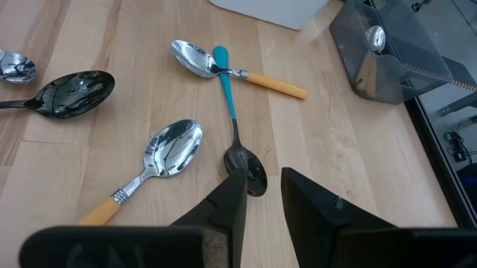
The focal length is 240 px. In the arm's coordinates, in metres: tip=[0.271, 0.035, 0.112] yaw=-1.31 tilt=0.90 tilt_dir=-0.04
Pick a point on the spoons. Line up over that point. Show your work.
Spoons: pixel (168, 152)
Going straight down, the gripper lands at: (201, 219)
Error right in the image ≈ -0.038 m
Error up in the image ≈ 0.052 m
Image right, in the arm's axes = (cos(yaw), sin(yaw)) = (cos(-1.31), sin(-1.31)) = (0.258, -0.966)
Image up, in the arm's axes = (-sin(yaw), cos(yaw)) = (0.966, 0.258)
Move = error right × image right + error up × image up = -0.038 × (0.258, -0.966) + 0.052 × (0.966, 0.258) = (0.040, 0.050) m
New position = tip + move = (0.271, 0.035) + (0.040, 0.050) = (0.311, 0.085) m
Length of the move = √(0.040² + 0.050²) = 0.064 m
Lined up already (within 0.02 m)? 0.064 ≥ 0.02, so no
